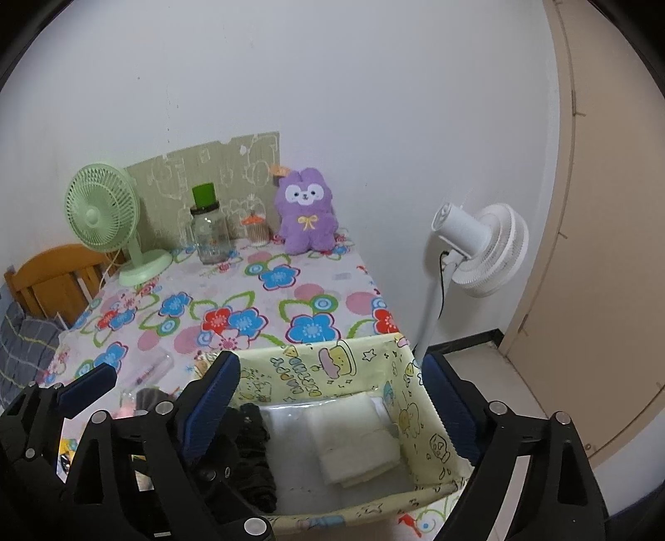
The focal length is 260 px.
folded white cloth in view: yes
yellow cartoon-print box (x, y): (332,366)
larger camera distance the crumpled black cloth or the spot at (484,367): the spot at (484,367)
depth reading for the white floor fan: 60 centimetres
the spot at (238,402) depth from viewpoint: 25 centimetres
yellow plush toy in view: no
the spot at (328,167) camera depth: 63 centimetres
